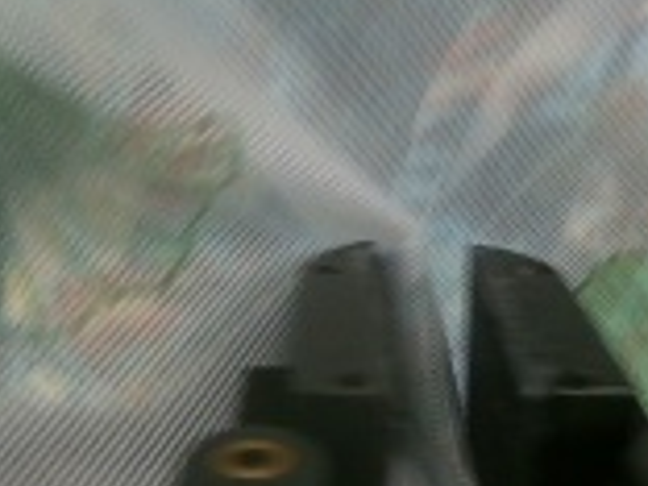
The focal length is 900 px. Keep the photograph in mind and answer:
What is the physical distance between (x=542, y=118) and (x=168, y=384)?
72mm

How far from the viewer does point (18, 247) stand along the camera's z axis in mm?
104

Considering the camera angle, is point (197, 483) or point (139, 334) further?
point (139, 334)

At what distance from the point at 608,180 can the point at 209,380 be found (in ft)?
0.244

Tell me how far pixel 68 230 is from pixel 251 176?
0.074ft

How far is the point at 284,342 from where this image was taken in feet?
0.359

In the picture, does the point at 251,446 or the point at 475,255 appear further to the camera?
the point at 475,255

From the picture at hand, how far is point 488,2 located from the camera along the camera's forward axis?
0.467ft

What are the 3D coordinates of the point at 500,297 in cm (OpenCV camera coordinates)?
(1.9, 0.6, 9.7)

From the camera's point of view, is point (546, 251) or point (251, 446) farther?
point (546, 251)

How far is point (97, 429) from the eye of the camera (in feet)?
0.322

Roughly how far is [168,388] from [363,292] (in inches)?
0.97

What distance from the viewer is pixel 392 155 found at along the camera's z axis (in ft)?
0.427

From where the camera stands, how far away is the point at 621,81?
14.6 cm

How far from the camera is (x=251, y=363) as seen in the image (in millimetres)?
107

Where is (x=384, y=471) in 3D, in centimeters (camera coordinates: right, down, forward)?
(0.5, 2.1, 8.0)

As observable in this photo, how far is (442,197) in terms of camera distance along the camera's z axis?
0.430ft

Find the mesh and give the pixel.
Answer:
[76,226]
